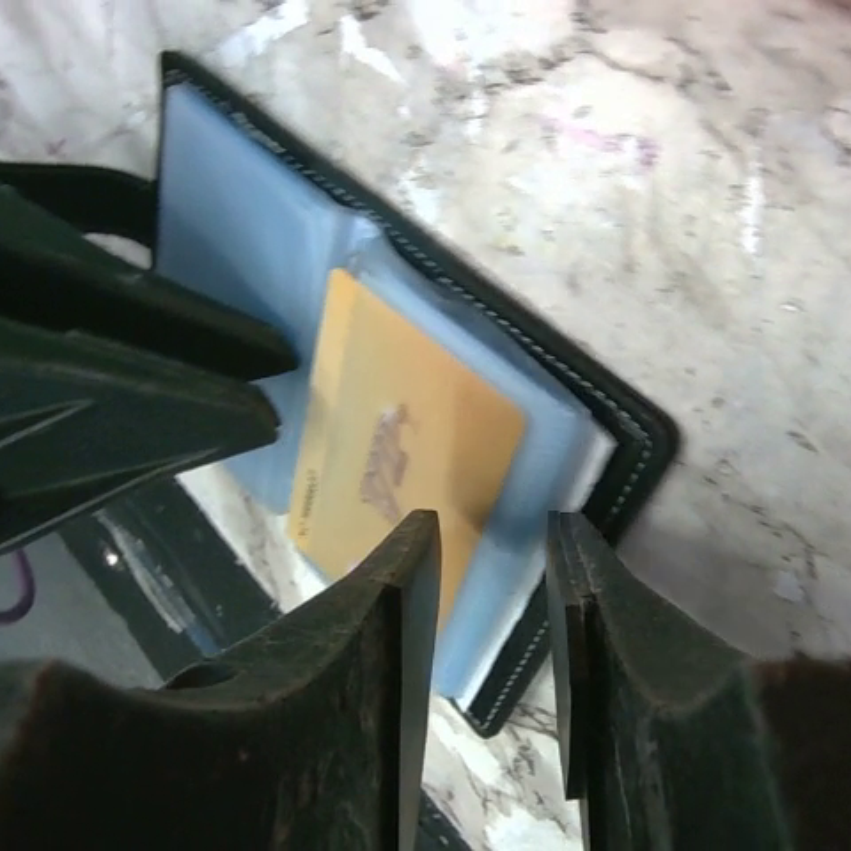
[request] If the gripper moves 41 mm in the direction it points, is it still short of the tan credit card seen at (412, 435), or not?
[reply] no
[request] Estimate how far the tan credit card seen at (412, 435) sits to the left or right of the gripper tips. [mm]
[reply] left 18 mm
